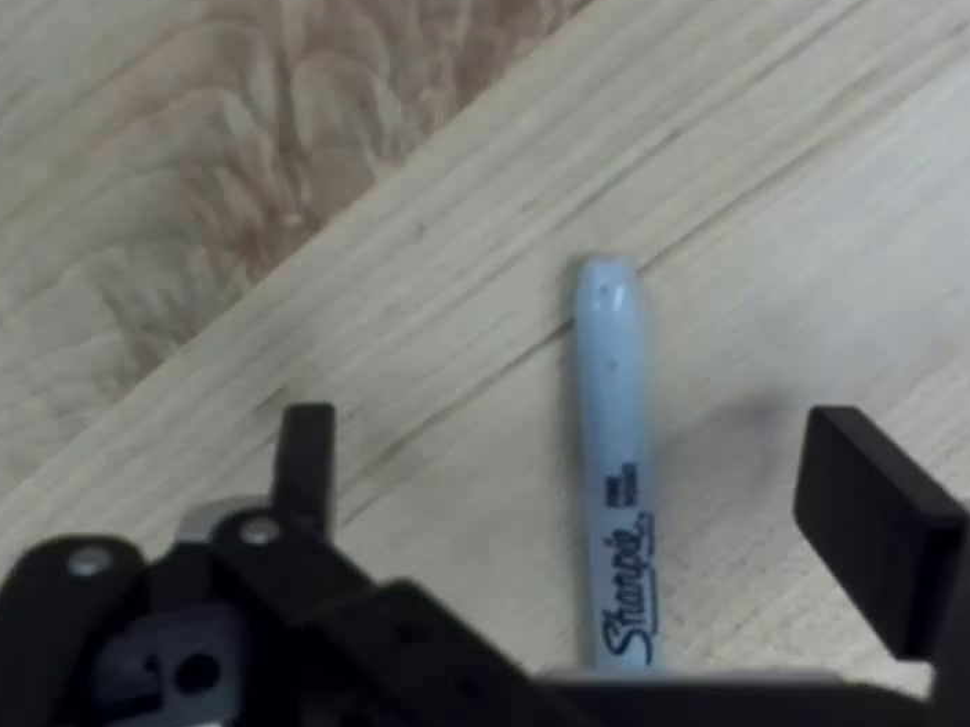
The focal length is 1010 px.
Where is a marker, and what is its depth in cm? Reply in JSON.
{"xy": [616, 429], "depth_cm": 16.3}
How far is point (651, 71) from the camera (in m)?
0.152
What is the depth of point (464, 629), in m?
0.094
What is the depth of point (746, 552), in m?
0.180
